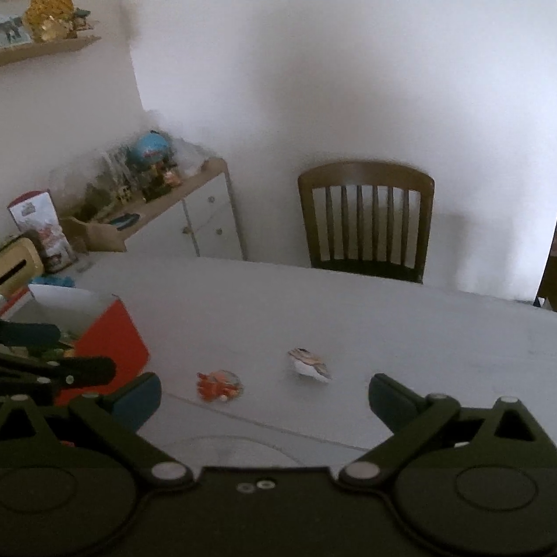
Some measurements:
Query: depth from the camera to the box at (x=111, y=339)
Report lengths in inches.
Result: roughly 14.5 inches
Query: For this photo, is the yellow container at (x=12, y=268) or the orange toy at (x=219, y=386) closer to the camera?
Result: the orange toy
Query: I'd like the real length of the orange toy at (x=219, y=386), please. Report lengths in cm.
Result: roughly 5.5 centimetres
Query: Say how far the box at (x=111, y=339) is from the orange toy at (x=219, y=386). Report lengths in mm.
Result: roughly 146 millimetres
